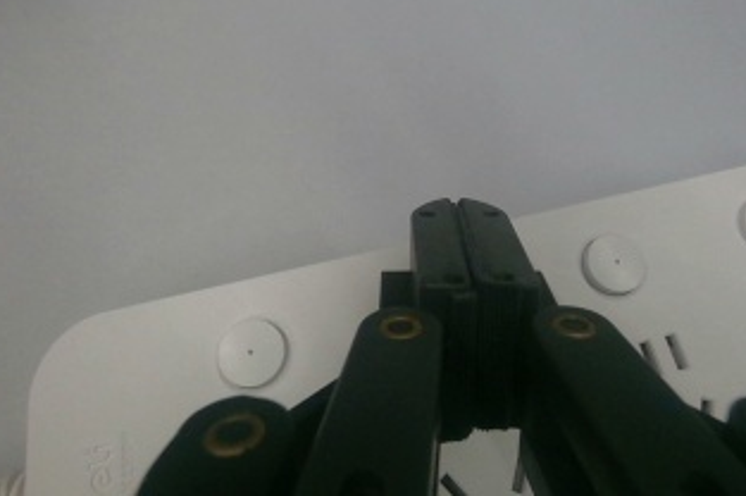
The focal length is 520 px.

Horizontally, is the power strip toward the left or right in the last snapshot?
right

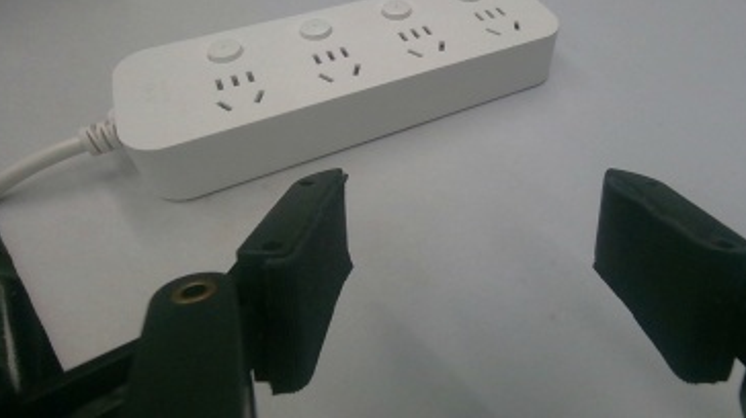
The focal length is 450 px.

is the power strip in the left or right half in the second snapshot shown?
left

